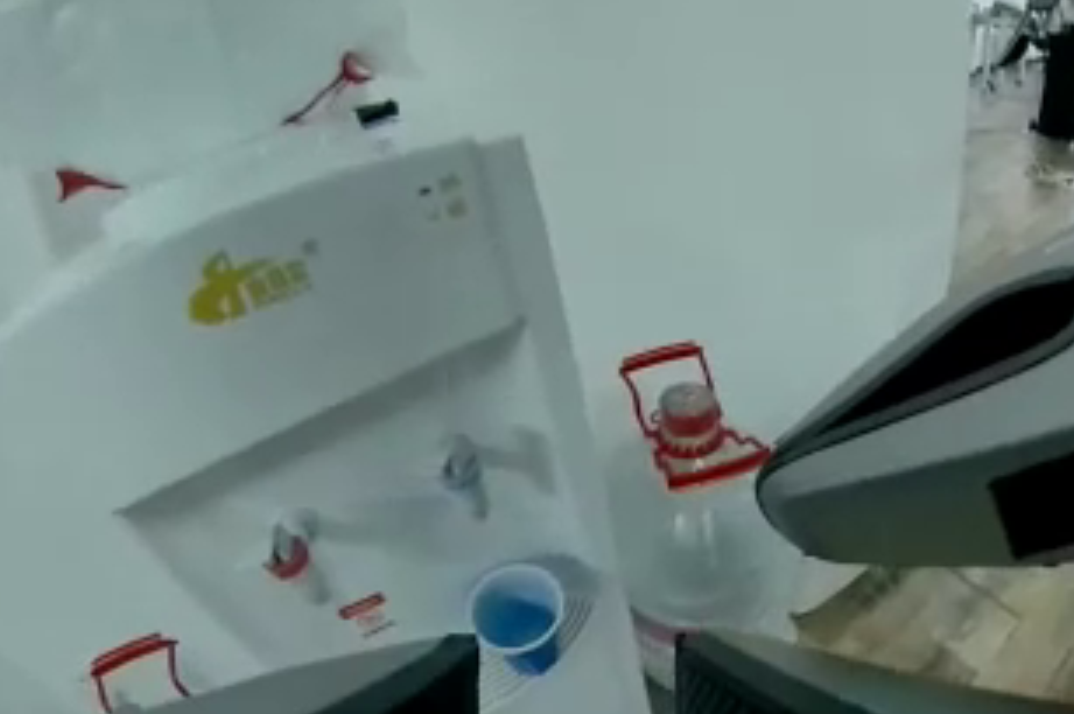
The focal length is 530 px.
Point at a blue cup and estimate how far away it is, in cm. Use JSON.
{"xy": [516, 610], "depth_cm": 39.5}
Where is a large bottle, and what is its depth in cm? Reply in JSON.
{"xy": [159, 57], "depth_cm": 19.3}
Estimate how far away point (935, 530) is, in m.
0.083
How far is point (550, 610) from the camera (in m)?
0.397
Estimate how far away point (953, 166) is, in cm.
97.8
